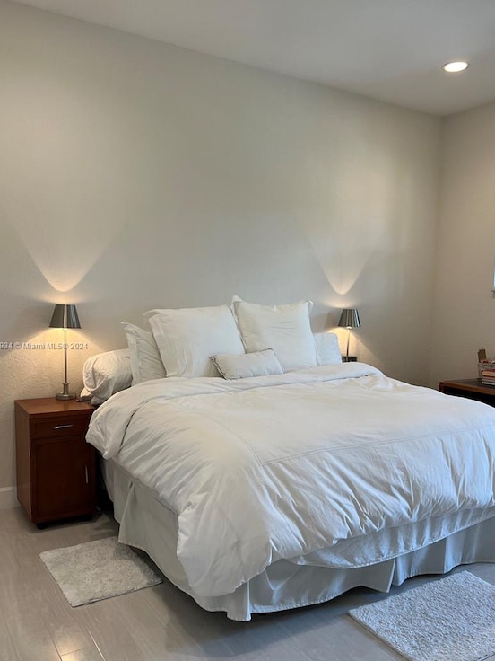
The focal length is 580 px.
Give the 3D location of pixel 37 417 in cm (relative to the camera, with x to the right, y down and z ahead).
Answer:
(-107, 44, 295)

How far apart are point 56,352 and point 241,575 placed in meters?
1.99

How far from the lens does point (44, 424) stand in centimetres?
298

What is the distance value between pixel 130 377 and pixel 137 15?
203cm

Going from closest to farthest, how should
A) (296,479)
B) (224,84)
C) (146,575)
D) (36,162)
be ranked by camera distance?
(296,479) → (146,575) → (36,162) → (224,84)

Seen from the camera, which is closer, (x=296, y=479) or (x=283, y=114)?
(x=296, y=479)

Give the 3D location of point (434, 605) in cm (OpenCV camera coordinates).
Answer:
(76, 112, 230)

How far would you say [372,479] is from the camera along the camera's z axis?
2213mm

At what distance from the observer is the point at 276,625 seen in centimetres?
216

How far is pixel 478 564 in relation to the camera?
8.89 ft

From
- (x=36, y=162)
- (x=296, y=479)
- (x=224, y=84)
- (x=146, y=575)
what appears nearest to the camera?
(x=296, y=479)

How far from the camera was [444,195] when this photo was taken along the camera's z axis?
4966mm

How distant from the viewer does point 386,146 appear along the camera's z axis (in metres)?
4.68

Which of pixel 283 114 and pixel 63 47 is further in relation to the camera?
pixel 283 114

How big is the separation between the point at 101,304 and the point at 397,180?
2690 millimetres

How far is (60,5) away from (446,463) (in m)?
3.09

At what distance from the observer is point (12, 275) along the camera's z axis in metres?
3.26

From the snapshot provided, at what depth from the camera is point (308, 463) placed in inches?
83.7

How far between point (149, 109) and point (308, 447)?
2485 millimetres

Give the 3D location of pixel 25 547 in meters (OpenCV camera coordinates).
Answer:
(-1.08, 1.05, 2.79)

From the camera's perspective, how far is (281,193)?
420 cm

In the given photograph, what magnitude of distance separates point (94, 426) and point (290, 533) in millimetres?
1350

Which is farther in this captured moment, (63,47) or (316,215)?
(316,215)
